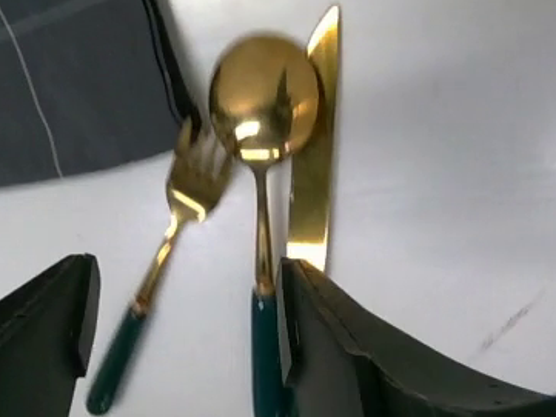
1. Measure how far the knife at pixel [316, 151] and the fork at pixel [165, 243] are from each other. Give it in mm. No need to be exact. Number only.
82
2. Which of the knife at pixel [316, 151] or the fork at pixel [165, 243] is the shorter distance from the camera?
knife
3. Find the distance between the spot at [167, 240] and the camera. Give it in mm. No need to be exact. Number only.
262
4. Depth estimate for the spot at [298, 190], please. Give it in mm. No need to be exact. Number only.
235
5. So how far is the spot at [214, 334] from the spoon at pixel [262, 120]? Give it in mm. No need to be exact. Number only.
113
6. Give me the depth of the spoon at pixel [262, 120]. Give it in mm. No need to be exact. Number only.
217
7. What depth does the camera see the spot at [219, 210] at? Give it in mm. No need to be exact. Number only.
250
